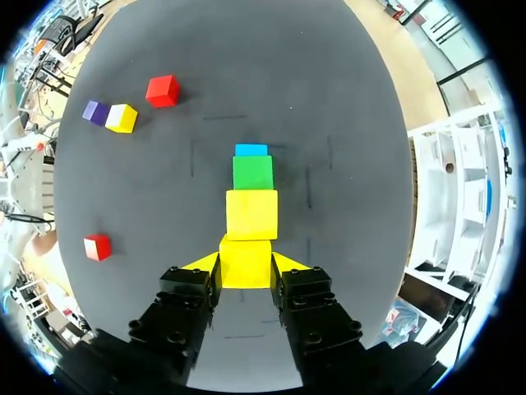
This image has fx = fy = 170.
Input: Determine whether the green cube near (252, 170) or the red cube near (163, 88) is closer to the camera. Reply in plain English.
Output: Between the green cube near (252, 170) and the red cube near (163, 88), the one that comes first in depth is the green cube.
Input: 1.4 cm: is the yellow cube near (251, 209) wider than that?
Output: yes
Input: what depth is the yellow cube near (251, 209) at
Reply in plain English.
Output: From the viewpoint of this photo, the yellow cube near (251, 209) is 10 cm away.
